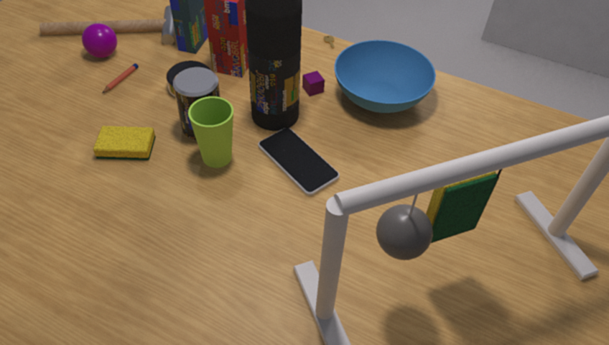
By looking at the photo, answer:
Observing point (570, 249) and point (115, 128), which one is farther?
point (115, 128)

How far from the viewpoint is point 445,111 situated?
0.990m

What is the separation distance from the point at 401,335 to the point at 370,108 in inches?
16.10

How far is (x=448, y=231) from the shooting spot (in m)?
0.662

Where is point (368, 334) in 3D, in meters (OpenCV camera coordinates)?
(0.085, 0.215, 0.695)

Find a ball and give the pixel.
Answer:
(403,232)

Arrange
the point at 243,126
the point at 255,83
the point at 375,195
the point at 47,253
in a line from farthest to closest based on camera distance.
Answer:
the point at 243,126 → the point at 255,83 → the point at 47,253 → the point at 375,195

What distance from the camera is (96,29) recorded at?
1.018 m

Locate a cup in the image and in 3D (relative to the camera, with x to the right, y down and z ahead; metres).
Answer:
[213, 135], at (-0.141, -0.057, 0.811)

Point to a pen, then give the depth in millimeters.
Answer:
[121, 77], 1011 millimeters

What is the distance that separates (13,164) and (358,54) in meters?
0.652

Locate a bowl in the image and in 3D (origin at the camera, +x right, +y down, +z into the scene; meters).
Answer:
(384, 75), at (0.160, -0.193, 1.044)

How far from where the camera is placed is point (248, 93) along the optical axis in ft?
3.307

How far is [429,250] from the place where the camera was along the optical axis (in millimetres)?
785

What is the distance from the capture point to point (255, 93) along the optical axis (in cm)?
89.3

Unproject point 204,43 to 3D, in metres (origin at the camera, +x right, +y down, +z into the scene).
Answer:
(-0.213, -0.273, 1.108)

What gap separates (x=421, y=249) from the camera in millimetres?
601

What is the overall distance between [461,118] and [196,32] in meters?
0.550

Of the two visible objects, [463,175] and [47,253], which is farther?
[47,253]

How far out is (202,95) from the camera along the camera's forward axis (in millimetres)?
840

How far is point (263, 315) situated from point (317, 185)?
23.7 cm
